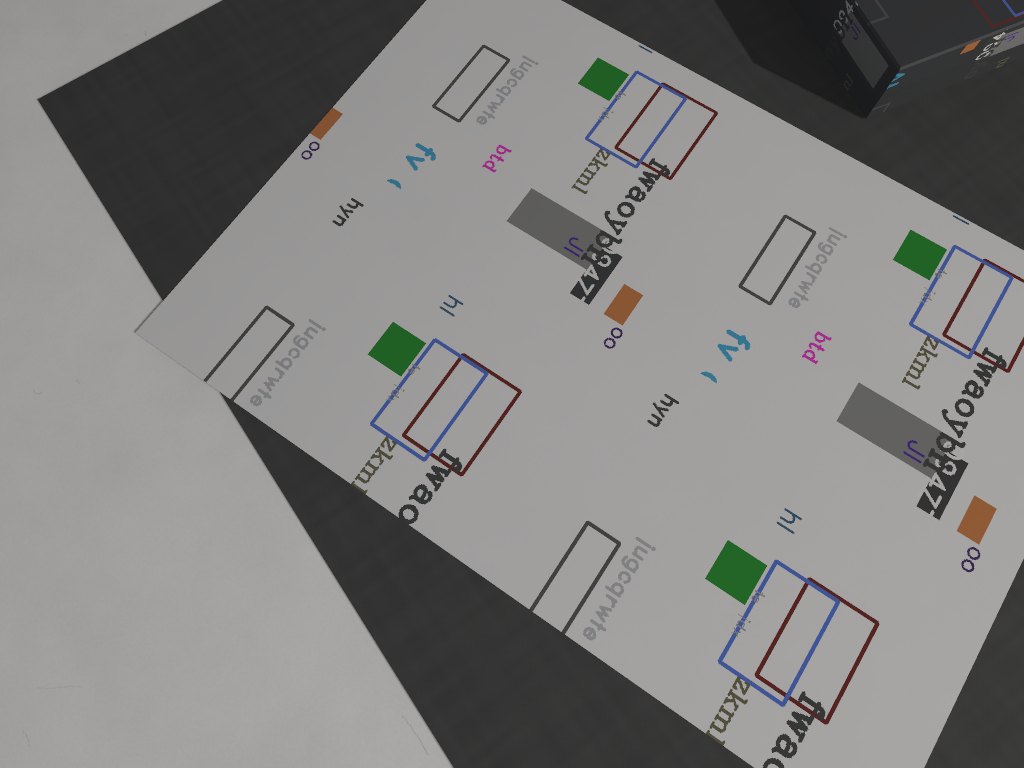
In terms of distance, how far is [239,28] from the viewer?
1.053ft

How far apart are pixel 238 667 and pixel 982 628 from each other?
23.9cm

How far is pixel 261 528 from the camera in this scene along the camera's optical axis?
0.261 m

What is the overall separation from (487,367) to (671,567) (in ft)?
0.304

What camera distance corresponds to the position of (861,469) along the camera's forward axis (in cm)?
26.6

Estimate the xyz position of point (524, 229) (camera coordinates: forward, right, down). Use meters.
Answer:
(0.293, 0.005, -0.058)

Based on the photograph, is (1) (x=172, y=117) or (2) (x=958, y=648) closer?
(2) (x=958, y=648)

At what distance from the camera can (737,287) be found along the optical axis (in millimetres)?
286

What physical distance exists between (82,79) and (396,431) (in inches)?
7.77

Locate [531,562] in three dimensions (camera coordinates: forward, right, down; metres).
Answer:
(0.257, 0.006, 0.059)

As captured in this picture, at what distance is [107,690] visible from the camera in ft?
0.808

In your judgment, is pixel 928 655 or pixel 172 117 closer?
pixel 928 655

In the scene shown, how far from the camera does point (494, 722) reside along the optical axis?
0.797 feet

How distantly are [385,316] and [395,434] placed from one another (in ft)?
0.145

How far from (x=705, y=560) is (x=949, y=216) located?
0.163 m

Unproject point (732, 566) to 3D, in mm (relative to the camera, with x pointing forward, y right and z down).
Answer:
(256, 73, 60)

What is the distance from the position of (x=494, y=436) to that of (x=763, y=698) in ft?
0.393

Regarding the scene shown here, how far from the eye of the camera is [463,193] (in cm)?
29.8

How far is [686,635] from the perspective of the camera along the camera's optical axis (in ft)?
0.821

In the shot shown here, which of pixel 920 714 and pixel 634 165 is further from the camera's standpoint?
pixel 634 165

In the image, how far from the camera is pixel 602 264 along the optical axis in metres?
0.289
